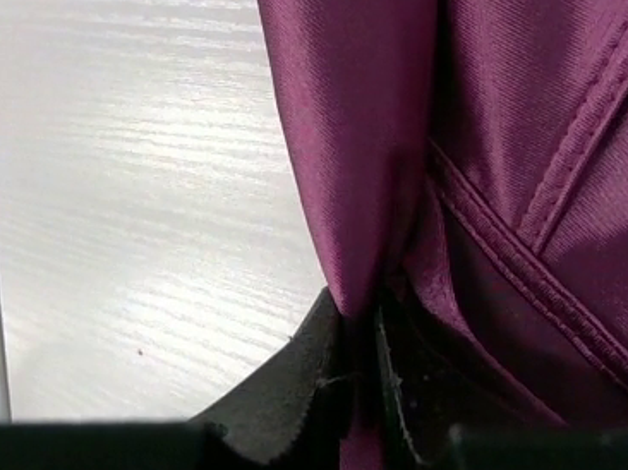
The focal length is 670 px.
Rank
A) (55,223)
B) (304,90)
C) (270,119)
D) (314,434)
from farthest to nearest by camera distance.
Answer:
(55,223), (270,119), (304,90), (314,434)

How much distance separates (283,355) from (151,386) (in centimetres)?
12.6

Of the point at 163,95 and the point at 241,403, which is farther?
the point at 163,95

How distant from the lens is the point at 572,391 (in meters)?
0.127

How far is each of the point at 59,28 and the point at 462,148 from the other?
0.490 ft

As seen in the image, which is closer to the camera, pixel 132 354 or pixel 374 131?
pixel 374 131

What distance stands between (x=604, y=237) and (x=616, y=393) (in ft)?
0.097

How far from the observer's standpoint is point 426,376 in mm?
101

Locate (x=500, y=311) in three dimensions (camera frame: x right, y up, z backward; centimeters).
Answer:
(3.8, -1.5, -13.3)

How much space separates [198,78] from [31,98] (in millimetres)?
86

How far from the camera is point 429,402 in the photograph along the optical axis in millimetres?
91

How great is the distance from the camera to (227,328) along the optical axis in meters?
0.195

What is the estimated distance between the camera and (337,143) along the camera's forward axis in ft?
0.405

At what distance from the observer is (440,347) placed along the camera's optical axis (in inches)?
5.10

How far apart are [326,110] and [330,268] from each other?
3.0cm

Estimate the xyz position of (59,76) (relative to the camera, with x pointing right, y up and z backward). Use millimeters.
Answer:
(-83, 52, -225)

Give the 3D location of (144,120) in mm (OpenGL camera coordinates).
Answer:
(-49, 34, -201)

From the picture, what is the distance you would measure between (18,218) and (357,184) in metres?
0.180

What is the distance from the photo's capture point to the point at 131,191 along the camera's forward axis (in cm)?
21.1

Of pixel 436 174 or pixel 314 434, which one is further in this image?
pixel 436 174

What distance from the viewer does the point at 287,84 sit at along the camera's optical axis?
0.414 feet

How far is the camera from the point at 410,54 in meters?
0.123

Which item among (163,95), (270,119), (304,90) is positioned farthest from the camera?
(163,95)
